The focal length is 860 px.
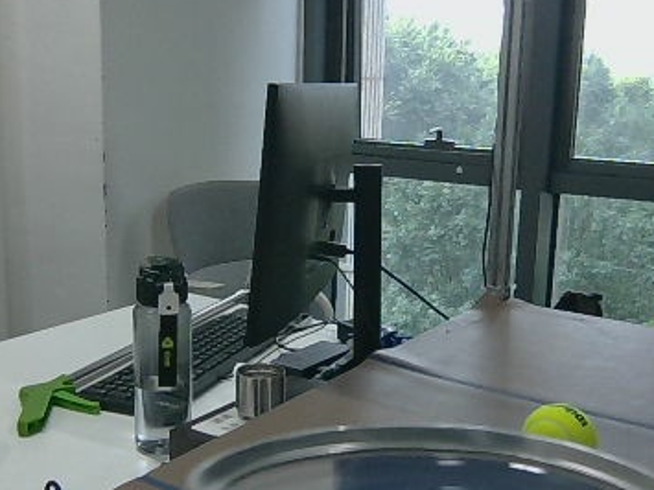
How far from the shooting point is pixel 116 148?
236.6cm

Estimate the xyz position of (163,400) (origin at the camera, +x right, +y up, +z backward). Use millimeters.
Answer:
(-194, -184, -1018)

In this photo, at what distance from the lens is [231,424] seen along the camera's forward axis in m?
0.962

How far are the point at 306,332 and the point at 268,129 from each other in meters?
0.615

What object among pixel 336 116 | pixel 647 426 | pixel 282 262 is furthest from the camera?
pixel 336 116

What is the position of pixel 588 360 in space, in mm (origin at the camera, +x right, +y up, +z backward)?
(344, -151, -1115)

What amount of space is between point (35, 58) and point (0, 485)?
1684 millimetres

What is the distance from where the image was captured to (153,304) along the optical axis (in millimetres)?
1002

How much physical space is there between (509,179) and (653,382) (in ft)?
1.349

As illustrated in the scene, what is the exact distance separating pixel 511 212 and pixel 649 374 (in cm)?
37.0

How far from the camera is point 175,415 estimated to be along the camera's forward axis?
102.6 centimetres

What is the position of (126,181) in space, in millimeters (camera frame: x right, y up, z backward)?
(-558, 177, -2406)

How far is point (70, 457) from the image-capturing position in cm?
102.7

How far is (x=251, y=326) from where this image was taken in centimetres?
102.1

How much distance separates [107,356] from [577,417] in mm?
795

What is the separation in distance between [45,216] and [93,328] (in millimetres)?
1034

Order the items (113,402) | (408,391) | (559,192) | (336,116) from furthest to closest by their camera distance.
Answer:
(559,192)
(336,116)
(113,402)
(408,391)

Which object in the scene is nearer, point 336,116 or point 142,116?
point 336,116

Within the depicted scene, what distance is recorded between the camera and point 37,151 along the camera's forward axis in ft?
8.001

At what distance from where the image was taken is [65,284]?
247.8 cm

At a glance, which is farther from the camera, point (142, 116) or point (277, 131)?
point (142, 116)

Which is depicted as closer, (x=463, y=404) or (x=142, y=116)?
(x=463, y=404)

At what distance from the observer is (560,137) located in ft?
8.955
